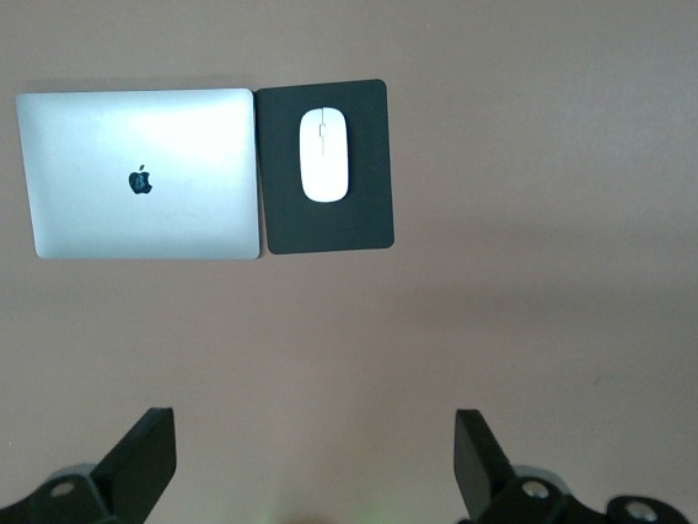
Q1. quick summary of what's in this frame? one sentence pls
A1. A closed silver laptop sits next to a white mouse on a dark mouse pad, on a plain light surface, with two black gripper fingers at the bottom edge.

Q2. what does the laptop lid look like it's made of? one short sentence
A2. It looks like metal, probably aluminum.

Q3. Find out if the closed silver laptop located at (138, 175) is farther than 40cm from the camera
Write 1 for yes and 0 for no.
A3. 1

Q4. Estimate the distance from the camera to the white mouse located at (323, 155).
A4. 58.6cm.

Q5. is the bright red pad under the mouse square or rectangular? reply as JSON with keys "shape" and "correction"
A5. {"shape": "rectangular", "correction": "the pad is dark, nearly black, not bright red"}

